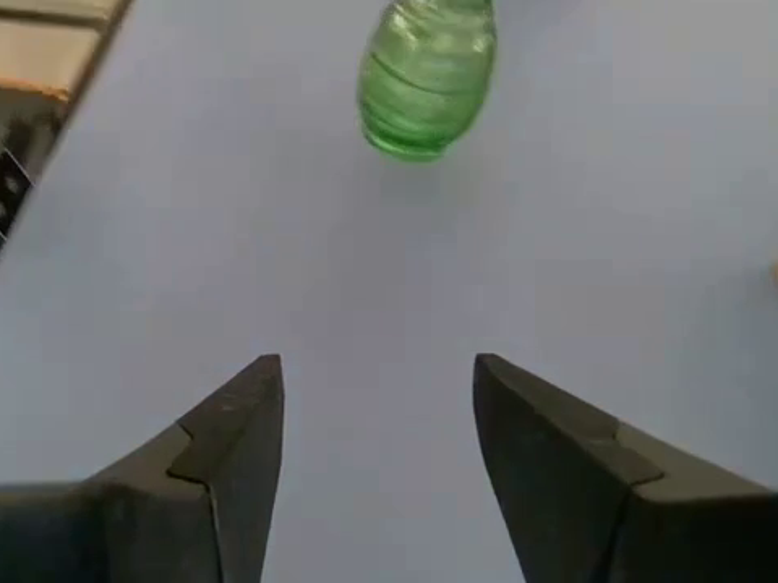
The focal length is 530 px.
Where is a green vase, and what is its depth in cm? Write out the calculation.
Position in the image: (428, 73)
Opposite edges: (359, 80), (490, 80)
Size in pixels = 490 - 359 = 131 px
Actual size ~ 7.1 cm
Distance from the camera = focal length * actual size / size in pixels = 530 * 7.1 / 131 = 28.7 cm
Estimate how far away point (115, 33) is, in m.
0.423
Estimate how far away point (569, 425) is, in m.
0.073
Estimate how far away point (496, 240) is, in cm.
33.6
